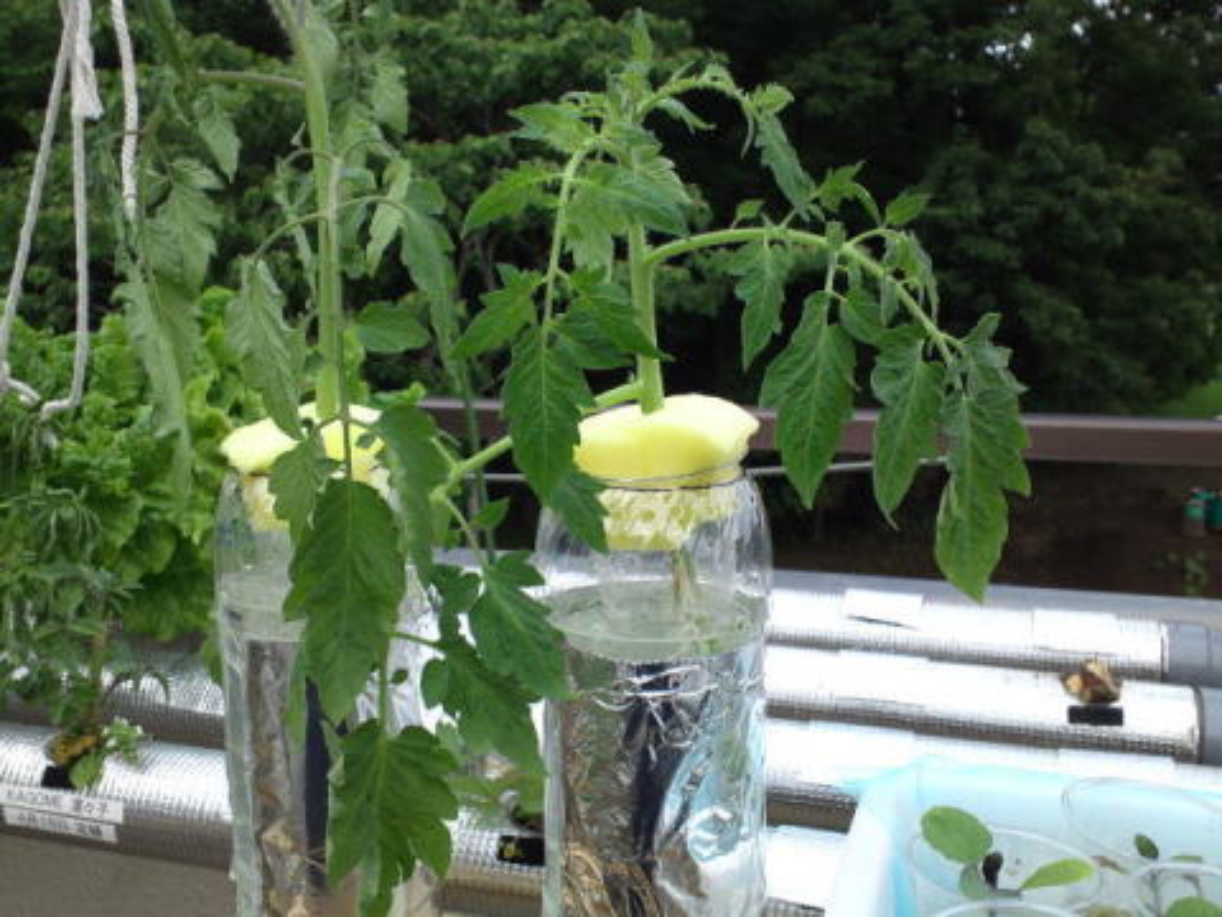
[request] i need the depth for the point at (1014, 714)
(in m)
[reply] The depth is 1.486 m.
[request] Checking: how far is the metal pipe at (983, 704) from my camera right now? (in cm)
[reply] The metal pipe at (983, 704) sits about 150.1 cm away.
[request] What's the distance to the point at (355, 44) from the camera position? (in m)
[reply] I'd estimate 1.119 m.
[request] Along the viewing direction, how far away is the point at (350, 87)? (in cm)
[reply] The camera is 111.3 cm from the point at (350, 87).
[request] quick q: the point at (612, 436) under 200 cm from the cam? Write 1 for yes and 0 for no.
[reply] 1
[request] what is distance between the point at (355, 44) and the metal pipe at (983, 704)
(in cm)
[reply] roughly 77.8 cm
